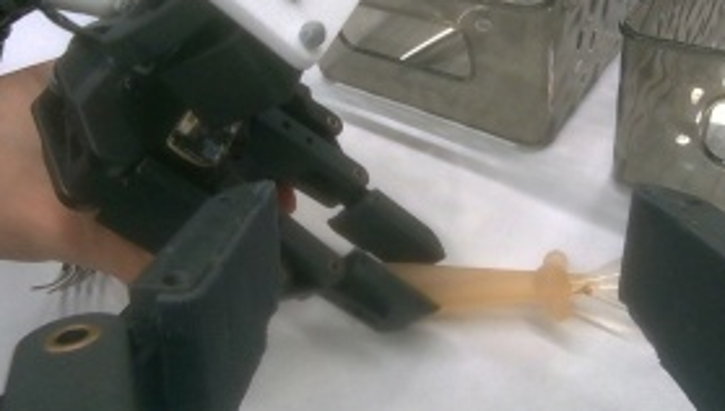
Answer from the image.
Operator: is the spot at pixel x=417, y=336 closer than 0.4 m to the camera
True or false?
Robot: true
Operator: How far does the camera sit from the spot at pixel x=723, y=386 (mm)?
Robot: 74 mm
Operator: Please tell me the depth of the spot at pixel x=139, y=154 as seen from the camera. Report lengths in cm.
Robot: 15.5 cm
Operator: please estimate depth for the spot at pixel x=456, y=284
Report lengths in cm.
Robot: 21.0 cm
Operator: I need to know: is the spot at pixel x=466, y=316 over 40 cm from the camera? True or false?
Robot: false
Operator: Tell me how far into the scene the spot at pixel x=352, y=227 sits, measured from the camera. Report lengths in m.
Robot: 0.219 m
